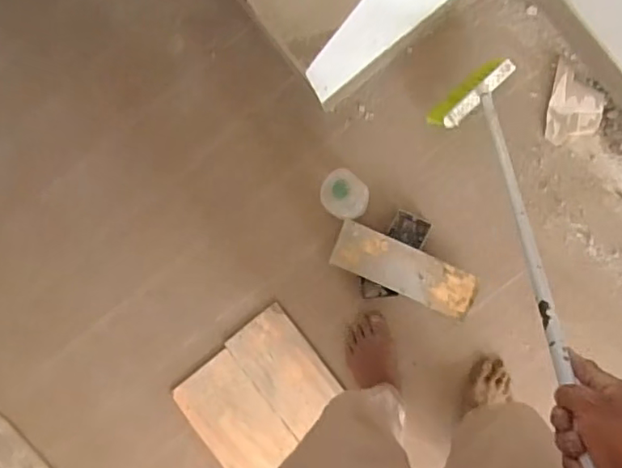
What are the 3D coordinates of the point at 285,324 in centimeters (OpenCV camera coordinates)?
(-5.1, 18.5, 116.6)

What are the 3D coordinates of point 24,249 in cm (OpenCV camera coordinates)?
(-65.2, 3.6, 129.5)

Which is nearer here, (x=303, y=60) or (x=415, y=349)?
(x=303, y=60)

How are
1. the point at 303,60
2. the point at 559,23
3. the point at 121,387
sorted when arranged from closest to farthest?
the point at 303,60 < the point at 559,23 < the point at 121,387

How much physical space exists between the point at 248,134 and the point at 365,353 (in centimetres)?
49.6

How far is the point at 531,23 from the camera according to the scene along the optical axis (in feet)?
3.579

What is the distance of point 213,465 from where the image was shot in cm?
124.2

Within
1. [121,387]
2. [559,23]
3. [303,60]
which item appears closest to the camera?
[303,60]

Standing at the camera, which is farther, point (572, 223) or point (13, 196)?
point (13, 196)

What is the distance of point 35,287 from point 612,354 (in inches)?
48.17

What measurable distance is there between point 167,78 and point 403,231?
58.3 cm

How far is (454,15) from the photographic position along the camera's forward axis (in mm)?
1095

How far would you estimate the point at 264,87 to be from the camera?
111.8 centimetres

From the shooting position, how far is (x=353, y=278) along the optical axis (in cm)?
114.8

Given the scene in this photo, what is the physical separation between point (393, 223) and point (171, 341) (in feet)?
1.742

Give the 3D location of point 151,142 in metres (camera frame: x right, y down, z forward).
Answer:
(-0.340, -0.194, 1.213)

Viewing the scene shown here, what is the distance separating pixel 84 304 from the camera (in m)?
1.270

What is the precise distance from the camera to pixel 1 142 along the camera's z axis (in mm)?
1289

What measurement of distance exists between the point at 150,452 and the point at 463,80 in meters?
1.003

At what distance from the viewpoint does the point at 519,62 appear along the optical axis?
1.115 m

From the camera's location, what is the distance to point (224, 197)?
1.153 metres

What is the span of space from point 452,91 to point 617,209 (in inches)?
15.15

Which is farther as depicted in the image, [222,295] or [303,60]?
[222,295]
